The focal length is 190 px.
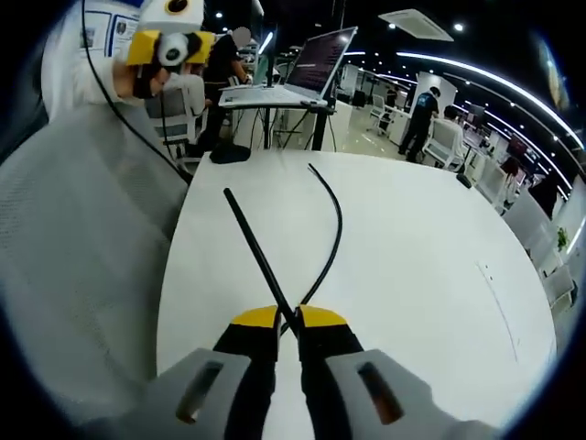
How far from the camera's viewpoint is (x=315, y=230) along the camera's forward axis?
290mm

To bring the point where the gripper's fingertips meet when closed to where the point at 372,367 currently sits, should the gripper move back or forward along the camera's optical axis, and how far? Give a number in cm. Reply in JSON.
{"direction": "back", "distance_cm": 7.8}

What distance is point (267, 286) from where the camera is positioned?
0.213 m

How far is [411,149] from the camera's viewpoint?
2855 mm

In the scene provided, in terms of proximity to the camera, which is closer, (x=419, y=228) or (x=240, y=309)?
(x=240, y=309)

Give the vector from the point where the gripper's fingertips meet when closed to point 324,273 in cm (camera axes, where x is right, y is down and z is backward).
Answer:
(3.6, 0.3, -10.6)

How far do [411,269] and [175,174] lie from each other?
1.454ft

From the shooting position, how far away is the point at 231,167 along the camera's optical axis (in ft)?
1.335

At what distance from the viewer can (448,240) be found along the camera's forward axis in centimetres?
31.0

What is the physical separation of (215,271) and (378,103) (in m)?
4.632

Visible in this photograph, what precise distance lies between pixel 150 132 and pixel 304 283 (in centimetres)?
35.1

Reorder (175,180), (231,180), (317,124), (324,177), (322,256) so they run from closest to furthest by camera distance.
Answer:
(322,256), (175,180), (231,180), (324,177), (317,124)

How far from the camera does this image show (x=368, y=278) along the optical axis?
234 millimetres

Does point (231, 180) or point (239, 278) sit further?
point (231, 180)

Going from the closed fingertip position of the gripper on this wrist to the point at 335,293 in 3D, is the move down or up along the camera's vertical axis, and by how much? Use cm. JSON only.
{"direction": "down", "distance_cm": 2.4}

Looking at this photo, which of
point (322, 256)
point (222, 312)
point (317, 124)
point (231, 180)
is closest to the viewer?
point (222, 312)

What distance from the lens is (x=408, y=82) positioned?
3.812 metres

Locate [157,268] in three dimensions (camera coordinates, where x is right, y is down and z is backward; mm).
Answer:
(-187, 65, -217)

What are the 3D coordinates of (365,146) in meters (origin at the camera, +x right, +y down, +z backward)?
(1.271, -1.300, -3.000)

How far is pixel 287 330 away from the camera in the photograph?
0.177 meters

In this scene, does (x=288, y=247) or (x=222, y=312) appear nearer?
(x=222, y=312)

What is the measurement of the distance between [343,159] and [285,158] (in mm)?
170

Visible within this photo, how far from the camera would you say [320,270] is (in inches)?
9.31

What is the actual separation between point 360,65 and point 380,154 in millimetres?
3556

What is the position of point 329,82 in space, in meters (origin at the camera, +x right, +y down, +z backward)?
(0.088, -0.334, -0.370)

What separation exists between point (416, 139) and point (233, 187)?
3600 mm

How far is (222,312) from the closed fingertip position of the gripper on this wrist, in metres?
0.103
